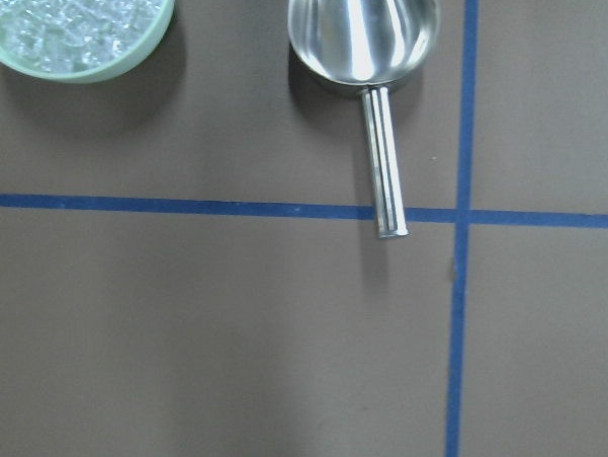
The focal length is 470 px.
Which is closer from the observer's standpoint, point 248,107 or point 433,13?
point 433,13

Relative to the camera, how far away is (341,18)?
0.309m

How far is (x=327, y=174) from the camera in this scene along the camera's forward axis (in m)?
0.337

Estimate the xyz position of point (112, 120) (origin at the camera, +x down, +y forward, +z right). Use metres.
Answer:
(-0.079, 0.342, -0.139)

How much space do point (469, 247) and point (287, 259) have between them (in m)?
0.130

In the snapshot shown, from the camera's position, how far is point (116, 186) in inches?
13.42

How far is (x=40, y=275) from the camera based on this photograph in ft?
1.118

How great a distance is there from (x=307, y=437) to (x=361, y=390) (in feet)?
0.167

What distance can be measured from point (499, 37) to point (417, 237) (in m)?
0.156

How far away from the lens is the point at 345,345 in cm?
33.3

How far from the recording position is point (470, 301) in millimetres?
332

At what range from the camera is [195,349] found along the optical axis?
0.335 m

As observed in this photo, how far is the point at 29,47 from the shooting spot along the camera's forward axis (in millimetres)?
305

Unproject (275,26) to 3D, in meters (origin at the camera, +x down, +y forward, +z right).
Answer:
(-0.147, 0.341, -0.021)

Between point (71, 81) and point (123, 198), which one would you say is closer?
point (71, 81)

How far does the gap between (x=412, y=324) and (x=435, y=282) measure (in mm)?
35

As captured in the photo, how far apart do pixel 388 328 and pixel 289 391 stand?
0.274ft

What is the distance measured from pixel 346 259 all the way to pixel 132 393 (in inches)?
7.13

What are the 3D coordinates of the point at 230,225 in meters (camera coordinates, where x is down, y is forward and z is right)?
(-0.002, 0.338, -0.053)

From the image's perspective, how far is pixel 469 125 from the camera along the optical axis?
33.6cm
